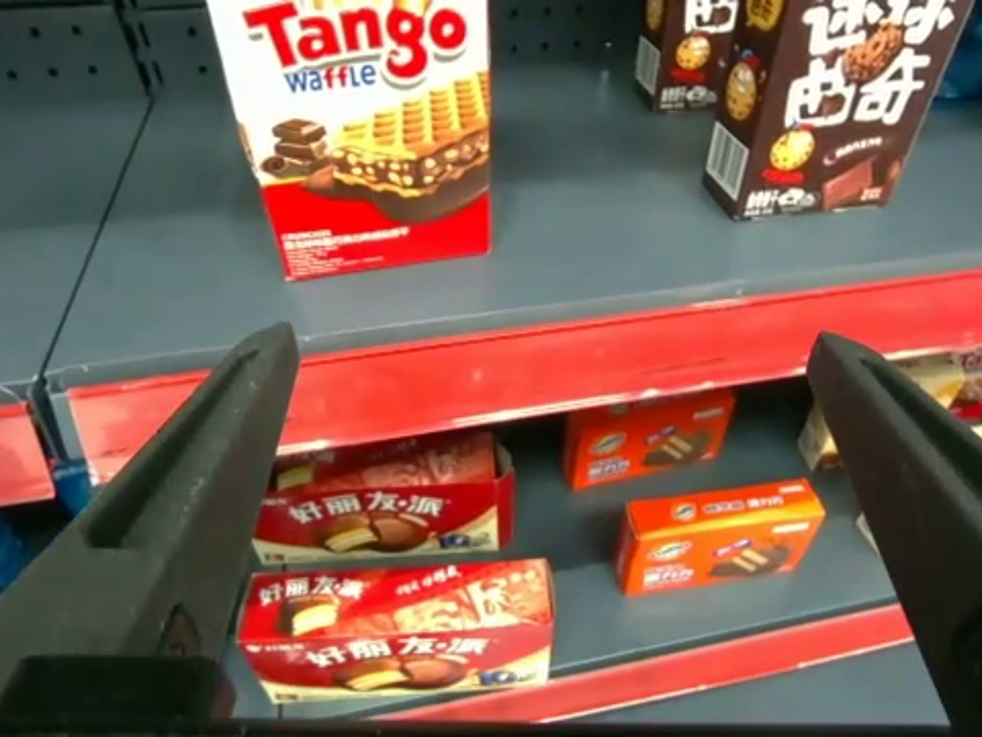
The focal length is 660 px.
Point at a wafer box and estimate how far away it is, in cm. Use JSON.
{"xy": [725, 535], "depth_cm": 56.9}
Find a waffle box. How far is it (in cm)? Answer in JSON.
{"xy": [356, 72], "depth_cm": 26.8}
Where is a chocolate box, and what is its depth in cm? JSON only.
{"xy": [829, 82], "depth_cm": 29.4}
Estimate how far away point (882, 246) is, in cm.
31.6
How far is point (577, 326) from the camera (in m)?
0.29
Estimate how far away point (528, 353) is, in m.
0.29
